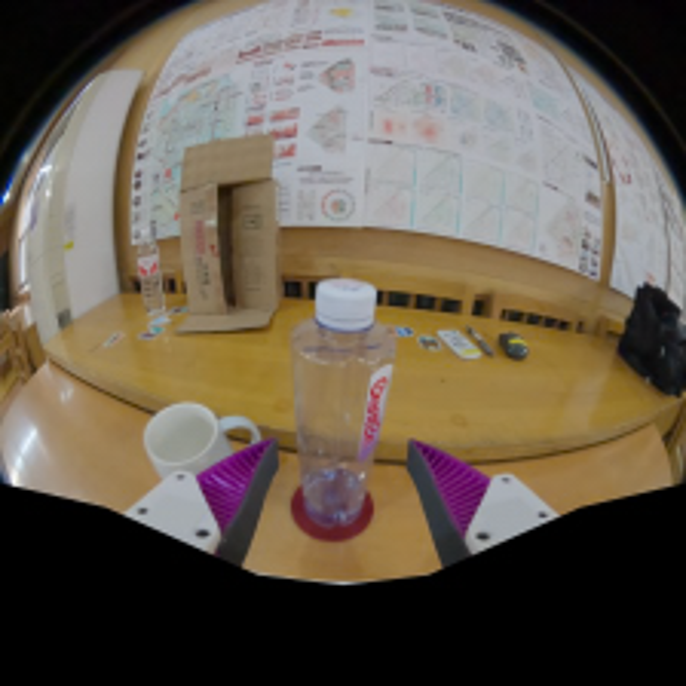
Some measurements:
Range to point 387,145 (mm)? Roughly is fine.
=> 527 millimetres.
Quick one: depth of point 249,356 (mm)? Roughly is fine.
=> 428 millimetres.
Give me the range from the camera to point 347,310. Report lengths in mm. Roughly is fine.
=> 134 millimetres.
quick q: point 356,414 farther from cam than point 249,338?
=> No.
